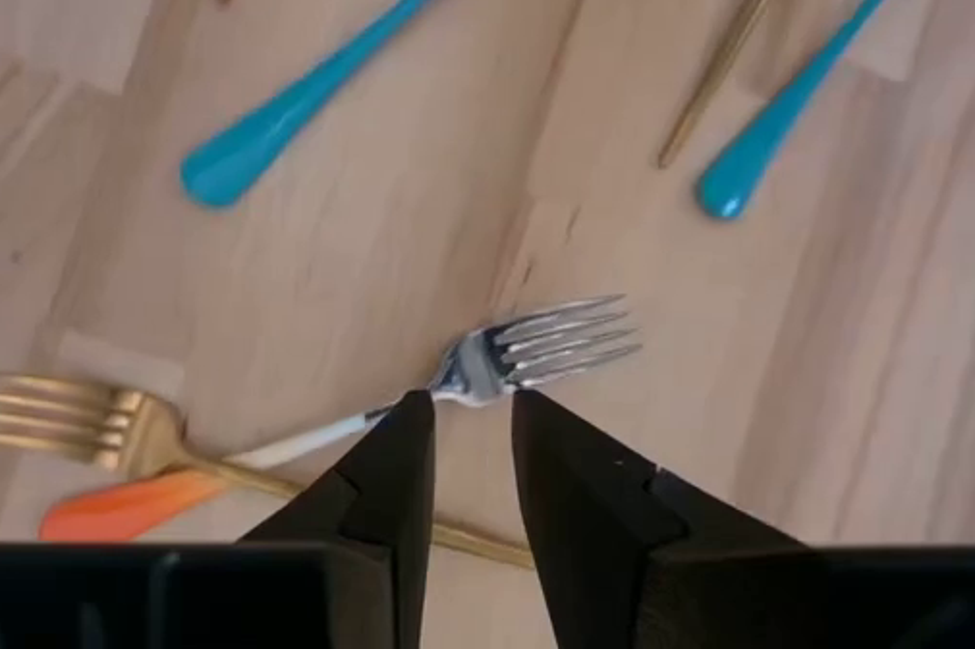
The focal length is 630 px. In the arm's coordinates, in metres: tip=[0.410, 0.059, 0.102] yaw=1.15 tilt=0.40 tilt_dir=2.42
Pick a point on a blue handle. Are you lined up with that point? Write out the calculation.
Blue handle: pixel (230, 159)
Going straight down, the gripper lands at: (415, 364)
Offset right in the picture ≈ -0.062 m
Offset up in the picture ≈ 0.068 m
Picture right, in the arm's axes = (cos(yaw), sin(yaw)) = (cos(1.15), sin(1.15)) = (0.408, 0.913)
Picture up, in the arm's axes = (-sin(yaw), cos(yaw)) = (-0.913, 0.408)
Move = offset right × picture right + offset up × picture up = -0.062 × (0.408, 0.913) + 0.068 × (-0.913, 0.408) = (-0.087, -0.029) m
Target = tip + move = (0.410, 0.059) + (-0.087, -0.029) = (0.323, 0.030) m
Distance to move = √((-0.087)² + (-0.029)²) = 0.092 m
Lined up (within 0.02 m)? 0.092 ≥ 0.02, so no
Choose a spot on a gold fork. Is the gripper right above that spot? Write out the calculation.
Gold fork: pixel (107, 425)
Going straight down, the gripper lands at: (415, 364)
Offset right in the picture ≈ -0.101 m
Offset up in the picture ≈ -0.020 m
Picture right, in the arm's axes = (cos(yaw), sin(yaw)) = (cos(1.15), sin(1.15)) = (0.408, 0.913)
Picture up, in the arm's axes = (-sin(yaw), cos(yaw)) = (-0.913, 0.408)
Move = offset right × picture right + offset up × picture up = -0.101 × (0.408, 0.913) + (-0.020) × (-0.913, 0.408) = (-0.023, -0.100) m
Target = tip + move = (0.410, 0.059) + (-0.023, -0.100) = (0.387, -0.041) m
Distance to move = √((-0.023)² + (-0.100)²) = 0.103 m
Lined up (within 0.02 m)? 0.103 ≥ 0.02, so no
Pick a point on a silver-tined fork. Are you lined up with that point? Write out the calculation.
Silver-tined fork: pixel (566, 338)
Going straight down, the gripper lands at: (415, 364)
Offset right in the picture ≈ 0.054 m
Offset up in the picture ≈ 0.009 m
Picture right, in the arm's axes = (cos(yaw), sin(yaw)) = (cos(1.15), sin(1.15)) = (0.408, 0.913)
Picture up, in the arm's axes = (-sin(yaw), cos(yaw)) = (-0.913, 0.408)
Move = offset right × picture right + offset up × picture up = 0.054 × (0.408, 0.913) + 0.009 × (-0.913, 0.408) = (0.014, 0.053) m
Target = tip + move = (0.410, 0.059) + (0.014, 0.053) = (0.424, 0.112) m
Distance to move = √(0.014² + 0.053²) = 0.055 m
Lined up (within 0.02 m)? 0.055 ≥ 0.02, so no
